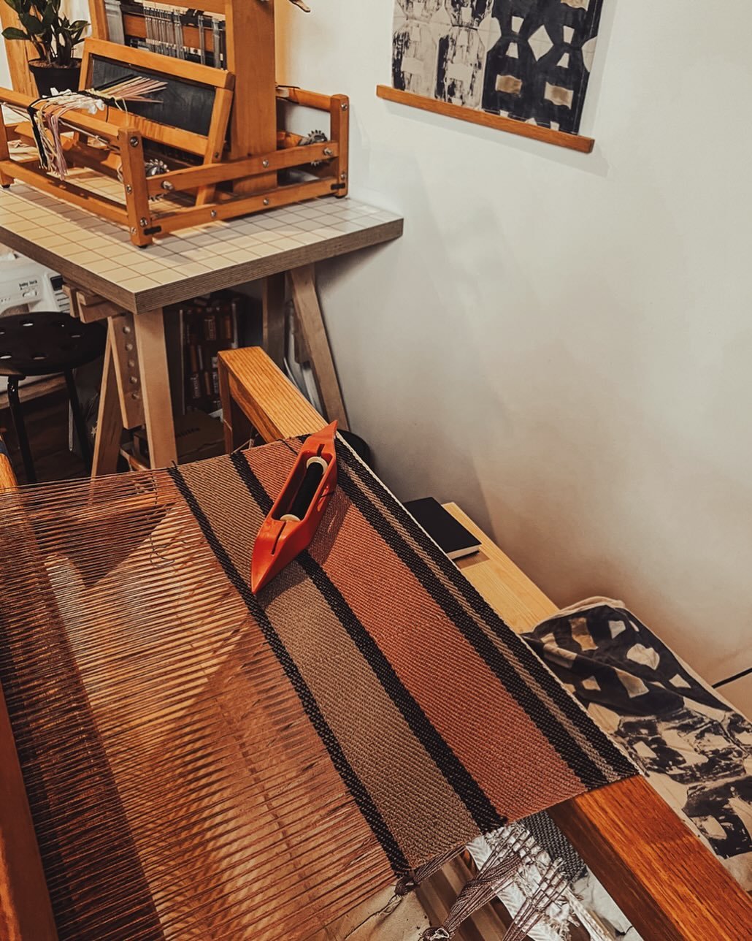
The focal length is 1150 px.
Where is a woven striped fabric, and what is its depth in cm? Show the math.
Location: (401, 662)
Edge pixels: (220, 462), (532, 812)
Span in pixels = √((532 - 220)² + (812 - 462)²) = 469 px
True span ≈ 51.9 cm
Depth = focal length · true span / span in pixels = 1150 · 51.9 / 469 = 127.3 cm
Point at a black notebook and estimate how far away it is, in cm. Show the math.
Location: (443, 527)
Edge pixels: (409, 500), (472, 553)
Span in pixels = √((472 - 409)² + (553 - 500)²) = 82 px
True span ≈ 15.8 cm
Depth = focal length · true span / span in pixels = 1150 · 15.8 / 82 = 221.6 cm
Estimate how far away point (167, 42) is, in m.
2.370
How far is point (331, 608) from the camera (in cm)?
135.3
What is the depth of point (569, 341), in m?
2.125
